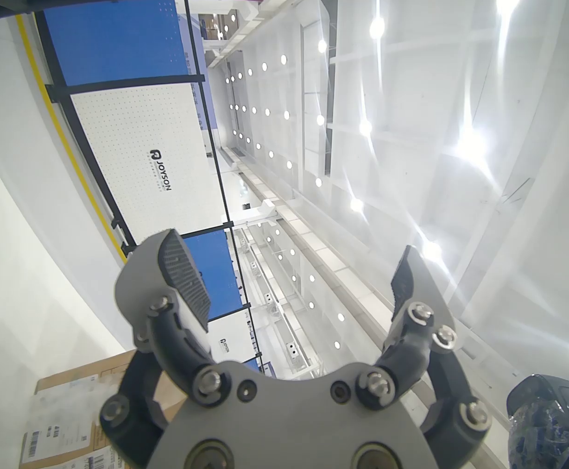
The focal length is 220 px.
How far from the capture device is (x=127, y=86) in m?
1.759

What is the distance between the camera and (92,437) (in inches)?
10.21

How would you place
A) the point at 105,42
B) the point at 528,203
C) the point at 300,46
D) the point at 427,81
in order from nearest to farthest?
1. the point at 105,42
2. the point at 528,203
3. the point at 427,81
4. the point at 300,46

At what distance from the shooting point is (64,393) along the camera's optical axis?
29.9 centimetres

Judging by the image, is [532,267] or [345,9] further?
[345,9]

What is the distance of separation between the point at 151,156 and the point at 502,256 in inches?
175.74

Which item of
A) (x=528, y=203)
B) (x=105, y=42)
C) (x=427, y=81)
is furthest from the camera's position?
(x=427, y=81)

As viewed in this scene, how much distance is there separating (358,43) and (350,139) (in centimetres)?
174.8

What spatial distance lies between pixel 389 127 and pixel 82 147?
444.1cm

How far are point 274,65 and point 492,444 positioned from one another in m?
9.124

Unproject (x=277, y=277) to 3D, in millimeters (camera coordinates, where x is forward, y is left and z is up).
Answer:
(7849, 239, -1504)

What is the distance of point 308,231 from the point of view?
709.6cm

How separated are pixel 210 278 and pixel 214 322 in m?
0.858

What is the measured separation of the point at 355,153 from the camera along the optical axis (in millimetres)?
4972

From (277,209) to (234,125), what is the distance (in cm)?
444.5

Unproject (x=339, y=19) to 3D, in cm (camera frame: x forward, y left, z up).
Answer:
(385.5, -99.4, 398.1)

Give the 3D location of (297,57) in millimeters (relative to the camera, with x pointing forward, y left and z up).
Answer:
(5214, -293, 4283)

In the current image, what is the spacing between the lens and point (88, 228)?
182.7 centimetres

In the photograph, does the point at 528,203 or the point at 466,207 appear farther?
the point at 466,207

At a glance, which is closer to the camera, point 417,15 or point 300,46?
point 417,15

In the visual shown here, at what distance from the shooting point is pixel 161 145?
199.3 centimetres

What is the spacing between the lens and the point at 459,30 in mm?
2567

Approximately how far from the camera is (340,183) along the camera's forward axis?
5635mm
